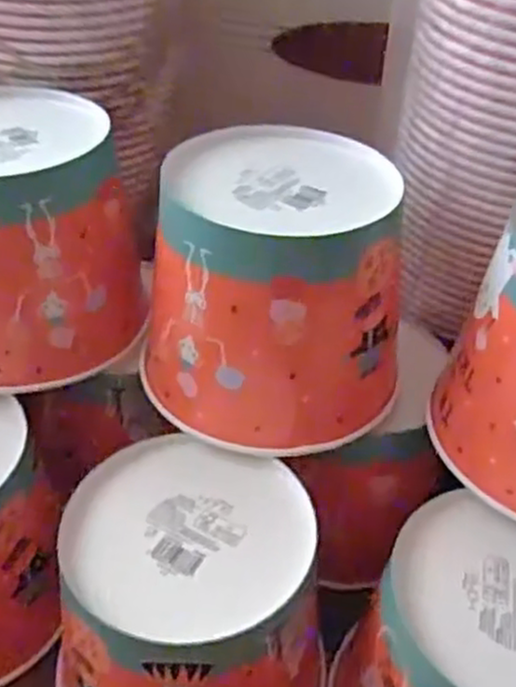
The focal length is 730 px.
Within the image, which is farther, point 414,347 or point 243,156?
point 414,347

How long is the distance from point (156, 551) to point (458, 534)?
162mm

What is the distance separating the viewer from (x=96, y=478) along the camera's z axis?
1.356 feet

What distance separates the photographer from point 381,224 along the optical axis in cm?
36.9

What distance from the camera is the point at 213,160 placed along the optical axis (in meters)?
0.43

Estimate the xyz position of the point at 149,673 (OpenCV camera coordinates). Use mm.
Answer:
(-51, 156, 350)

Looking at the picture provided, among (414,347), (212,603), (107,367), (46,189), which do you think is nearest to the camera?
(212,603)

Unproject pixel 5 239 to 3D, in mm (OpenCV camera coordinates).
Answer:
(-140, -57, 408)

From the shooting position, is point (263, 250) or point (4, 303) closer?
point (263, 250)

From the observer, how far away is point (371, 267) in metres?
0.38

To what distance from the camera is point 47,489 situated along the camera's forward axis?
0.45 meters

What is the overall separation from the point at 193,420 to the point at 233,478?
41mm

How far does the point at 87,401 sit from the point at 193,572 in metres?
0.15

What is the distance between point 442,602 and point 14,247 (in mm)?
295

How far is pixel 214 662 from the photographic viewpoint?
348 millimetres

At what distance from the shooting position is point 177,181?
40.4 cm

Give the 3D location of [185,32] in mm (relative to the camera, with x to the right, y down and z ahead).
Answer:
(-53, -230, 540)

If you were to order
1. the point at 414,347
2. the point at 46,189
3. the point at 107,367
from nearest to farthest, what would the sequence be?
the point at 46,189, the point at 107,367, the point at 414,347

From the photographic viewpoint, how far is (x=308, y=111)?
1.883ft

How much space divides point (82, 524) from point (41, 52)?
0.31m

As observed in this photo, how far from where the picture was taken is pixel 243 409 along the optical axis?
413 mm
